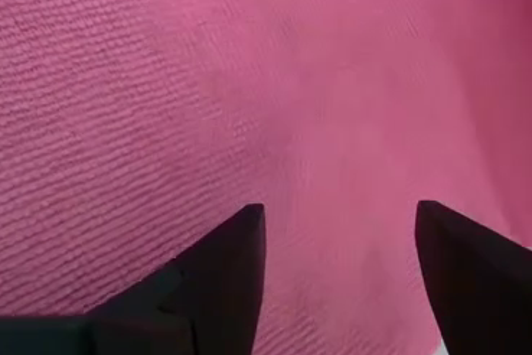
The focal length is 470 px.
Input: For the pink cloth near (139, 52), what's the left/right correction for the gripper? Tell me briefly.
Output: About 0.047 m left.
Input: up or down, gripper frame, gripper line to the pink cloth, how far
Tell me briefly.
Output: Just 0.037 m up.
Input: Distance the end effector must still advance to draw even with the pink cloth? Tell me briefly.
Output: Approximately 0.015 m.
